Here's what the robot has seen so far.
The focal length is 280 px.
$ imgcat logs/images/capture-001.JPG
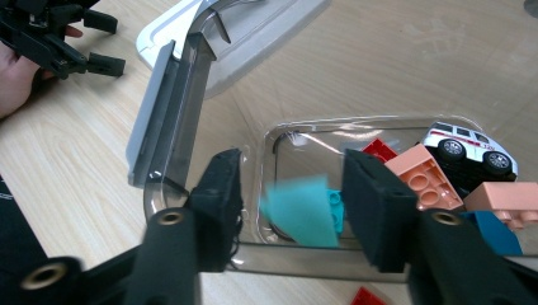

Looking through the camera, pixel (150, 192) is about 11.8cm away.
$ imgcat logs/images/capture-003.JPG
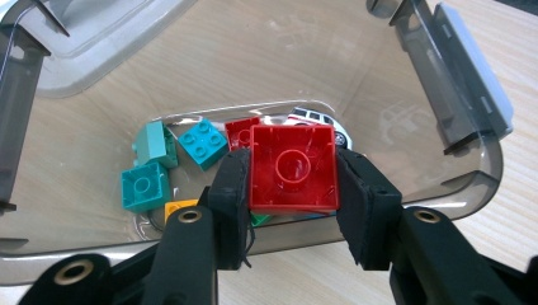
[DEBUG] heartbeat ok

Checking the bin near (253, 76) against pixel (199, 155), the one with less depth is pixel (199, 155).
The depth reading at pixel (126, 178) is 22.4cm.
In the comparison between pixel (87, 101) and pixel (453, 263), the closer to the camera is pixel (453, 263).
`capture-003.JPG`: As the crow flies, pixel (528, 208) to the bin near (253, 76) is 28.8cm.
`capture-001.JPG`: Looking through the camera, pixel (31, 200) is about 29.8cm away.
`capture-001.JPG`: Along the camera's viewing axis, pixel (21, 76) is 33.0cm out.
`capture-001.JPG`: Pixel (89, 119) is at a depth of 33.5cm.
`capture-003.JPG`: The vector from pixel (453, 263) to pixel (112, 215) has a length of 25.0cm.
